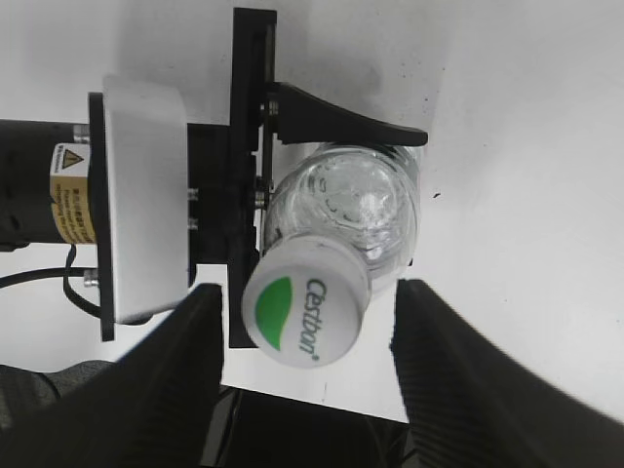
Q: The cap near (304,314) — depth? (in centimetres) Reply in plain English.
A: Seen from the camera, the cap near (304,314) lies at a depth of 11.9 cm.
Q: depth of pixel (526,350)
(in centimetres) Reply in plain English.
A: The z-distance from the camera to pixel (526,350) is 29.9 cm.
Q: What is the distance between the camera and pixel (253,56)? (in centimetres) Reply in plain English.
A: The z-distance from the camera to pixel (253,56) is 20.5 cm.
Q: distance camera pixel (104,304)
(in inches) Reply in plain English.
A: Pixel (104,304) lies at roughly 5.8 in from the camera.
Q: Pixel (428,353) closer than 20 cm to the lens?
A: Yes.
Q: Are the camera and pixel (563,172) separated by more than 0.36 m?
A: No.
